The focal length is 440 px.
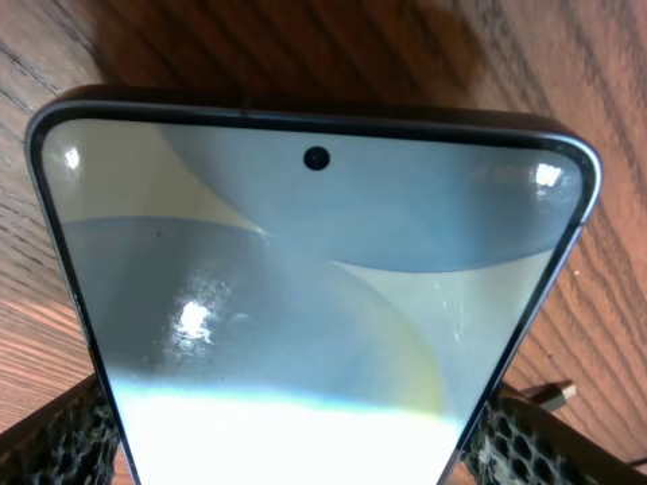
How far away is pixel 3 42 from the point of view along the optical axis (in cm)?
6.2

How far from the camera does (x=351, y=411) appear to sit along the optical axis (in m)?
0.085

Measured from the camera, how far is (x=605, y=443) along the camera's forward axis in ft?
0.979

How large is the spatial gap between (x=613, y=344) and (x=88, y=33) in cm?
19.9

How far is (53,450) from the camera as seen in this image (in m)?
0.066

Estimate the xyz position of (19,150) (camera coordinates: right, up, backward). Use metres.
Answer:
(-0.055, 0.017, -0.075)

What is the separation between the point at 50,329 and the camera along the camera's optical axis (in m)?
0.117

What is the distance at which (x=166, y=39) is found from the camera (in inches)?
2.57

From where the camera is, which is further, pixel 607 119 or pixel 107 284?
pixel 607 119

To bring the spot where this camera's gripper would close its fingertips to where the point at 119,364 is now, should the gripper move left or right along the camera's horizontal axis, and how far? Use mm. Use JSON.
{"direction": "left", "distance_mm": 31}

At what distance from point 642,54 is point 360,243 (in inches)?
2.51

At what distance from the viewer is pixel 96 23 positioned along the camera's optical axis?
62 mm

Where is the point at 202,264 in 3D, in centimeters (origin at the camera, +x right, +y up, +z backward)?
(-1.8, -0.3, -6.5)

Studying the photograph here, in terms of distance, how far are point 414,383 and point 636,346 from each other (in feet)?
0.484

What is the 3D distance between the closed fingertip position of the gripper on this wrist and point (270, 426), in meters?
0.009

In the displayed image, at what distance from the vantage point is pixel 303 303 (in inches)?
2.73

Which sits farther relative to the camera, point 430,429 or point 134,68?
point 430,429

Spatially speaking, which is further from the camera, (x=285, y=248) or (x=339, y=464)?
(x=339, y=464)

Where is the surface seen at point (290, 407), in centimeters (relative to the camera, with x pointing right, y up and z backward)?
(-0.6, -3.2, -8.4)

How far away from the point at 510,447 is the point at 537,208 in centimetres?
4.6

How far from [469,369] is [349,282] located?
3.1 cm

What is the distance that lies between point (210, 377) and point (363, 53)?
0.062 m

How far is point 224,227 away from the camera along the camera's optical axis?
0.061m

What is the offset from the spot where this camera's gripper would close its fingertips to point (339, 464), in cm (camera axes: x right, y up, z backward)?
(0.9, -1.5, -0.1)

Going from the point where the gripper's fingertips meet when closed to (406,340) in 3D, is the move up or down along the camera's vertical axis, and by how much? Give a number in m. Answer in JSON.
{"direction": "up", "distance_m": 0.017}
